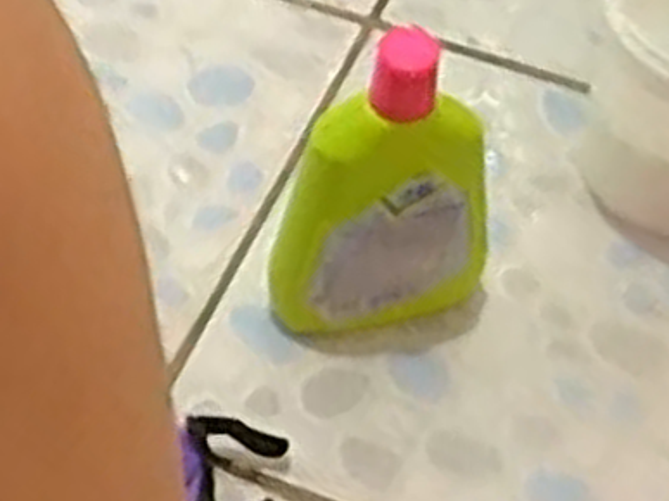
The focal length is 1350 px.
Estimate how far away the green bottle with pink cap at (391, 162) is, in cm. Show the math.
Opposite edges: (387, 30), (387, 327)
Physical size: about 13.2 cm
Apparent size = 327 - 30 = 297 px
Depth = focal length * physical size / apparent size = 1350 * 13.2 / 297 = 60.0 cm
